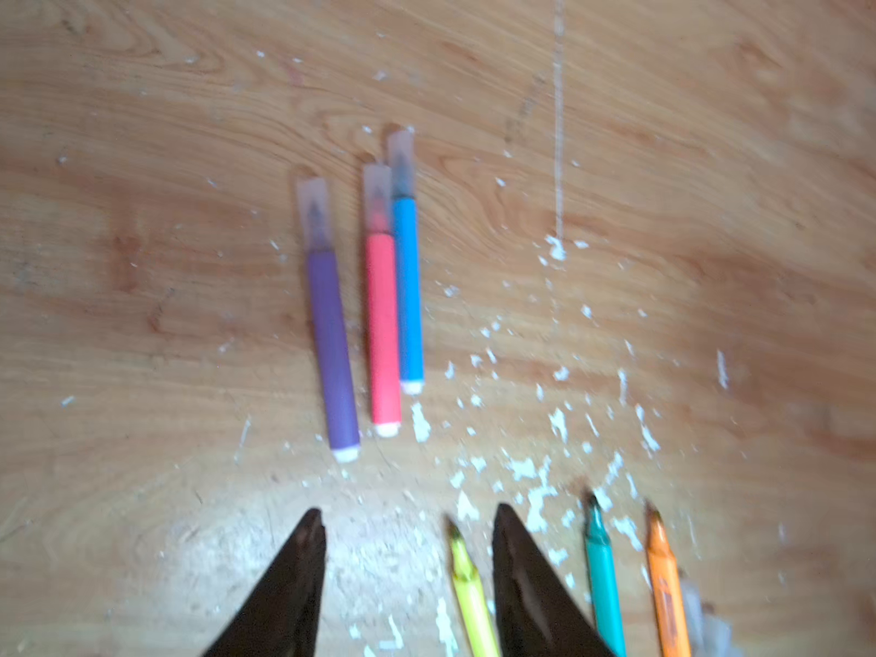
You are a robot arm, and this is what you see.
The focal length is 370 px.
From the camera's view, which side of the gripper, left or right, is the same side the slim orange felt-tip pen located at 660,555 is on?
Right
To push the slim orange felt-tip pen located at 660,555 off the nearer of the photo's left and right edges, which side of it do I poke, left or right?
Left
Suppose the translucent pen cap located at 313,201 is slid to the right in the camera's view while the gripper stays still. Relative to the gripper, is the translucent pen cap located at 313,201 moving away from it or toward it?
Toward it
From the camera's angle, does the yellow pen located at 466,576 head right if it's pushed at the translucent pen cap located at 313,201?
No
